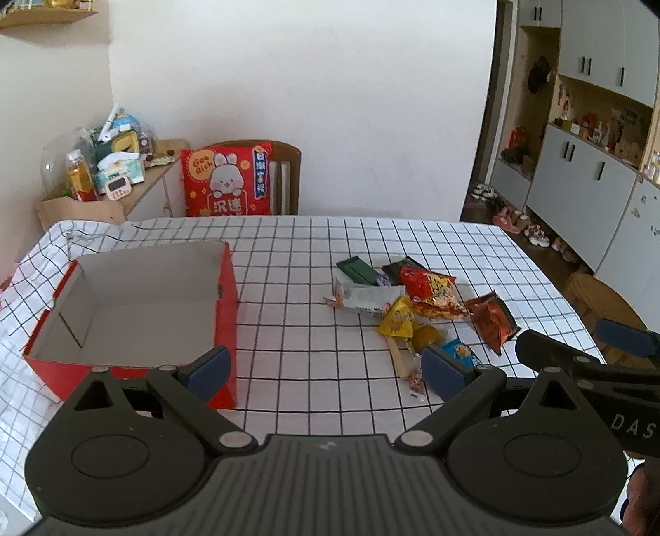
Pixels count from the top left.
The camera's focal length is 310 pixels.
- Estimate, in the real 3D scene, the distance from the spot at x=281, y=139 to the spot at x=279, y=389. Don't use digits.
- one hundred five centimetres
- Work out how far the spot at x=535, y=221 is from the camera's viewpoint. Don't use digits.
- two hundred twenty-two centimetres
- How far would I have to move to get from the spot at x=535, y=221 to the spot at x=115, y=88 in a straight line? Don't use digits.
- three hundred three centimetres
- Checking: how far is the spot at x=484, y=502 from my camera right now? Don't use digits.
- four centimetres
